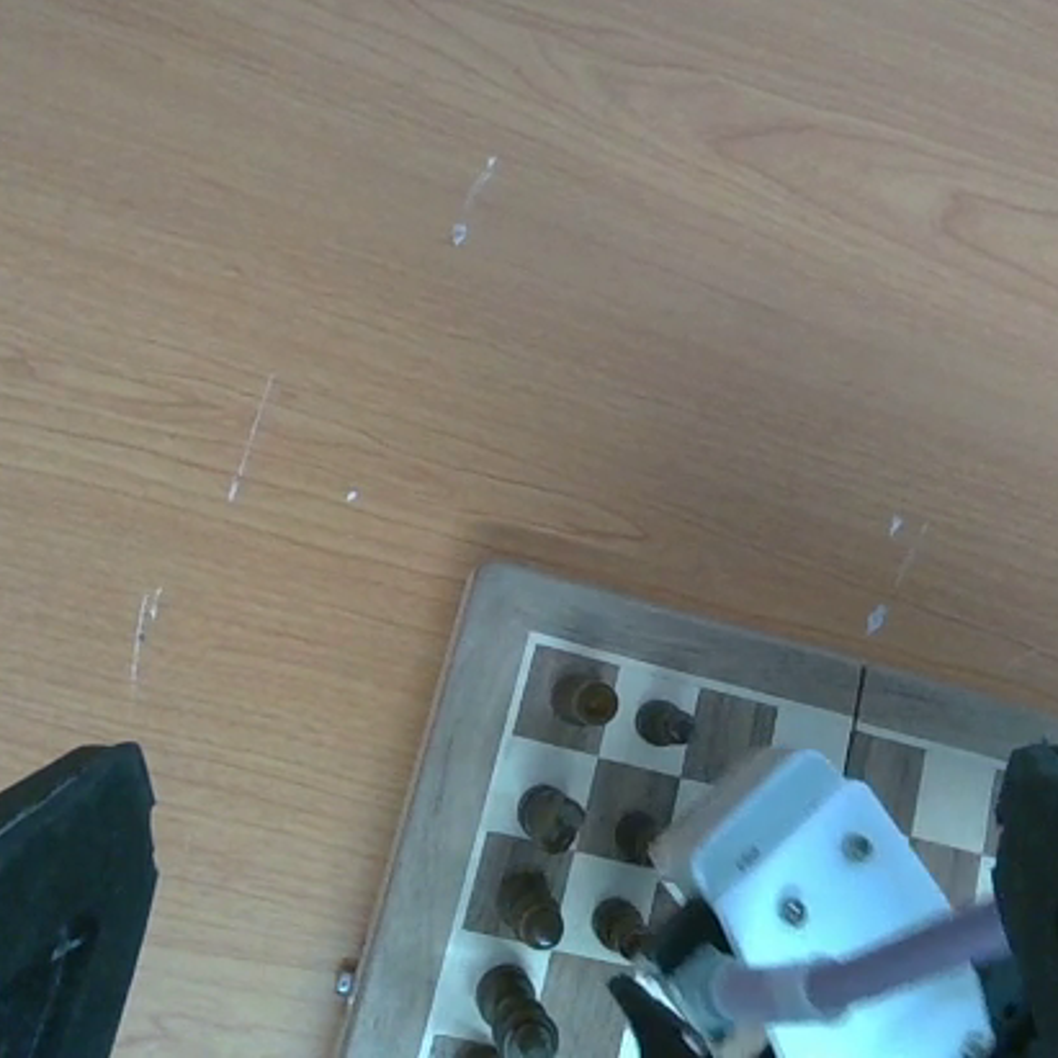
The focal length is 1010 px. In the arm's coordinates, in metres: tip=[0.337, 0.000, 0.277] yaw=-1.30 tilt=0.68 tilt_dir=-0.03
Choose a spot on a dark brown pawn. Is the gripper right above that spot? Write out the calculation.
Dark brown pawn: at (503, 994)
Spot straight below the gripper: (398, 702)
Offset right in the picture ~ 0.031 m
Offset up in the picture ~ -0.083 m
Picture right, in the arm's axes = (cos(yaw), sin(yaw)) = (cos(-1.30), sin(-1.30)) = (0.267, -0.964)
Picture up, in the arm's axes = (-sin(yaw), cos(yaw)) = (0.964, 0.267)
Move = offset right * picture right + offset up * picture up = 0.031 * (0.267, -0.964) + (-0.083) * (0.964, 0.267) = (-0.072, -0.052) m
Goal = tip + move = (0.337, 0.000) + (-0.072, -0.052) = (0.265, -0.052) m
Distance to move = sqrt((-0.072)**2 + (-0.052)**2) = 0.089 m
Lined up (within 0.02 m)? 0.089 >= 0.02, so no
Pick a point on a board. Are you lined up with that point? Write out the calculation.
Board: at (930, 747)
Spot straight below the gripper: (398, 702)
Offset right in the picture ~ 0.187 m
Offset up in the picture ~ -0.018 m
Picture right, in the arm's axes = (cos(yaw), sin(yaw)) = (cos(-1.30), sin(-1.30)) = (0.267, -0.964)
Picture up, in the arm's axes = (-sin(yaw), cos(yaw)) = (0.964, 0.267)
Move = offset right * picture right + offset up * picture up = 0.187 * (0.267, -0.964) + (-0.018) * (0.964, 0.267) = (0.033, -0.185) m
Goal = tip + move = (0.337, 0.000) + (0.033, -0.185) = (0.370, -0.185) m
Distance to move = sqrt(0.033**2 + (-0.185)**2) = 0.188 m
Lined up (within 0.02 m)? 0.188 >= 0.02, so no
